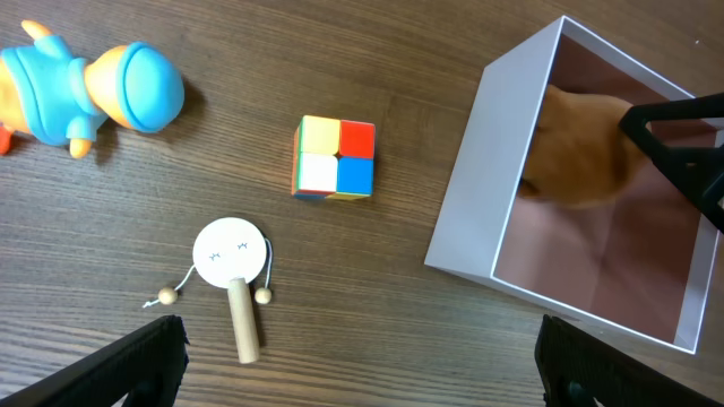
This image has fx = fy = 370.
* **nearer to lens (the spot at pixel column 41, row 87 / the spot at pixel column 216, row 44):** the spot at pixel column 41, row 87
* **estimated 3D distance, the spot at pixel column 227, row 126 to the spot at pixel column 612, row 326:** 31.1 centimeters
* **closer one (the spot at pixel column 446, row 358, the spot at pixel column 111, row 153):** the spot at pixel column 111, row 153
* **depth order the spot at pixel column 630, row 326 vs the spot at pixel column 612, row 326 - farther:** the spot at pixel column 630, row 326
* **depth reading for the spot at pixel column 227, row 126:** 27.4 centimeters
